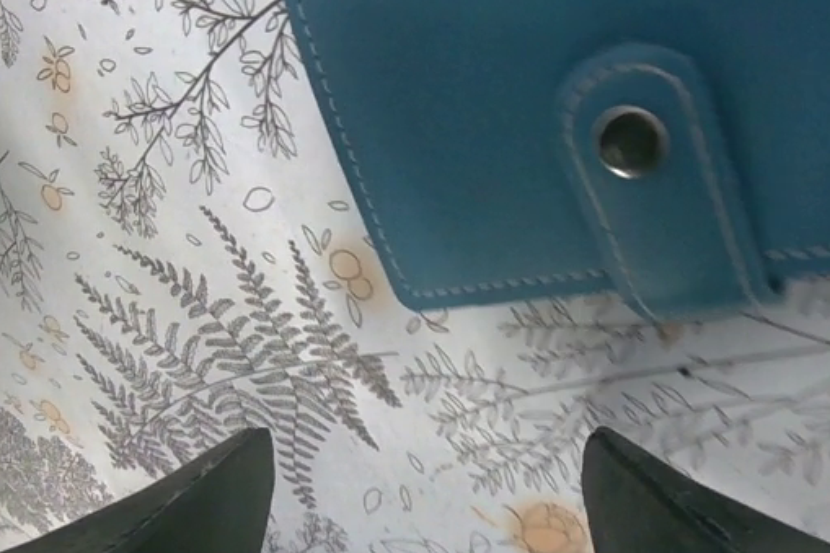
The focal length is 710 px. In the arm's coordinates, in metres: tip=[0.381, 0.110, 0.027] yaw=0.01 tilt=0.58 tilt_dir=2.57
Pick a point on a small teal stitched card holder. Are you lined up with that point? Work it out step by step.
Small teal stitched card holder: pixel (684, 129)
Going straight down, the gripper lands at: (473, 385)
Error right in the image ≈ 0.042 m
Error up in the image ≈ 0.071 m
Image right, in the arm's axes = (cos(yaw), sin(yaw)) = (cos(0.01), sin(0.01)) = (1.000, 0.010)
Image up, in the arm's axes = (-sin(yaw), cos(yaw)) = (-0.010, 1.000)
Move = error right · image right + error up · image up = 0.042 · (1.000, 0.010) + 0.071 · (-0.010, 1.000) = (0.041, 0.071) m
New position = tip + move = (0.381, 0.110) + (0.041, 0.071) = (0.422, 0.181) m
Length of the move = √(0.041² + 0.071²) = 0.082 m
Lined up (within 0.02 m)? 0.082 ≥ 0.02, so no
